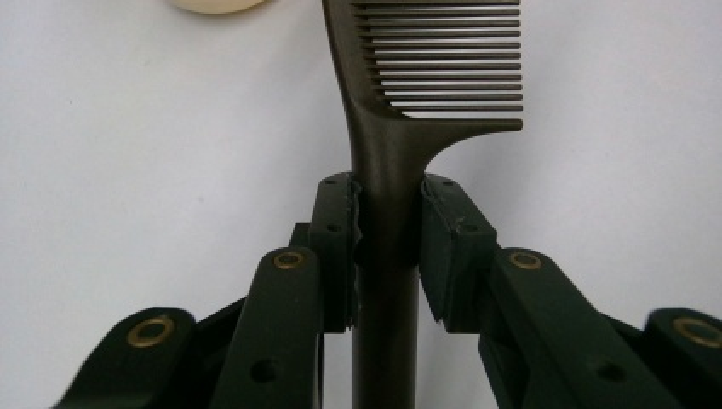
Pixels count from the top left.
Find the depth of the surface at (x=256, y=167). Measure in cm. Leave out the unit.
17.6
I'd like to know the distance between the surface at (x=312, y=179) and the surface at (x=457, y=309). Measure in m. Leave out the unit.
0.107
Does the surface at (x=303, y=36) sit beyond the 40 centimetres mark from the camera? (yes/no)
no
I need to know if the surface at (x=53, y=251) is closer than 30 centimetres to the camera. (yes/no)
yes
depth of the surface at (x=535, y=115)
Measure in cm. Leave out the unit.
16.3
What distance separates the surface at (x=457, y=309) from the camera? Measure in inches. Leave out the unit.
3.1
